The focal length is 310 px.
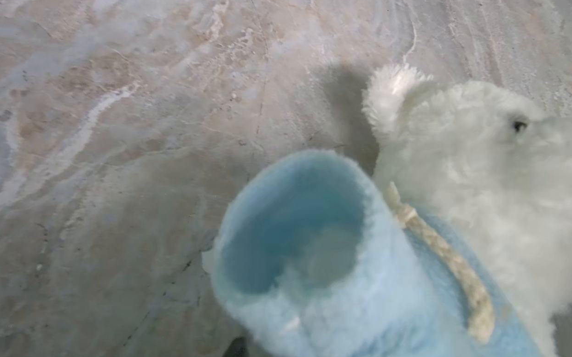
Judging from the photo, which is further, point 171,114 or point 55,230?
point 171,114

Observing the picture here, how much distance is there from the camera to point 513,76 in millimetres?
295

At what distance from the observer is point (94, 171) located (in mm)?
171

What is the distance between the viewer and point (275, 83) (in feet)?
0.725

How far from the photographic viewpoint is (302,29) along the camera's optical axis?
0.811ft

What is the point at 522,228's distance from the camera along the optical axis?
4.57 inches

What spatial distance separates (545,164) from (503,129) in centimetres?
2.2

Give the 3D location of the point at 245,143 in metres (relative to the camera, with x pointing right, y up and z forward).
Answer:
(-0.025, 0.021, 0.198)

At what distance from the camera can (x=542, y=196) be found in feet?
0.378

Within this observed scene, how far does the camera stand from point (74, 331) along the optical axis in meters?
0.144

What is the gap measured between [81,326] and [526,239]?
0.192 m

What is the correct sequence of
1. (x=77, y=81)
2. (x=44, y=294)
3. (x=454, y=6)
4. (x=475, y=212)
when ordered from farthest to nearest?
(x=454, y=6), (x=77, y=81), (x=44, y=294), (x=475, y=212)

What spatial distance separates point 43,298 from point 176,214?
65 millimetres

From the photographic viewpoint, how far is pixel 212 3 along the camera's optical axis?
0.768 ft

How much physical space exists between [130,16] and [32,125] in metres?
0.090

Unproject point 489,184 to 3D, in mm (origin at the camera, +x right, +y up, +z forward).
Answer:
(83, -2, 122)

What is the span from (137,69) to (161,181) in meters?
0.073

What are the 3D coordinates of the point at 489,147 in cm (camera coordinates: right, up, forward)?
(8.8, 1.2, 12.9)

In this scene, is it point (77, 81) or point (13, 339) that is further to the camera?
point (77, 81)

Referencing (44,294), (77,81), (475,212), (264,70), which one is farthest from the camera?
(264,70)

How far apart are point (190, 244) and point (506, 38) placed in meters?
0.365

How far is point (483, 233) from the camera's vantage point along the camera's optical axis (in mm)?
116
